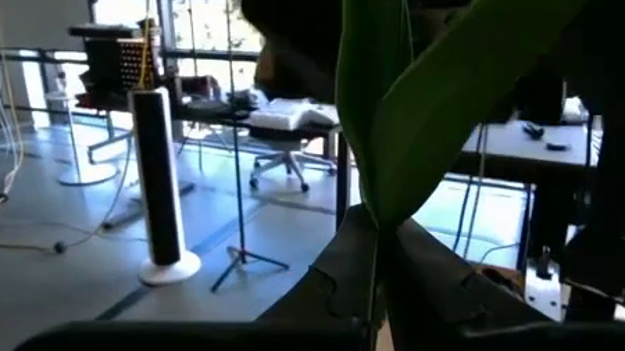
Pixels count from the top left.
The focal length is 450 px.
Input: What distance separates the spot at (221, 104) from the camera? Round it. Write numbers in words.
Output: Two hundred thirty-five centimetres.
Input: What distance separates the spot at (131, 203) from the camera? Round it. Write numbers in words.
Output: Three hundred sixteen centimetres.
Input: What distance separates the spot at (524, 308) from the camera? Round it. Write numbers in words.
Output: Six centimetres.
Input: What distance separates the spot at (435, 7) from the camera? Round it. Write numbers in words.
Output: Sixteen centimetres.
Input: What distance separates the spot at (210, 311) from the camera? Round it. Write numbers in words.
Output: Two hundred eight centimetres.
Input: What distance separates the spot at (110, 294) from the camera? Round it. Write numbers in words.
Output: Two hundred twenty-two centimetres.
Input: Estimate how far the spot at (221, 104) lies from the spot at (222, 158) in the physical scene. Round it. Write numbers in words.
Output: One hundred seventy centimetres.
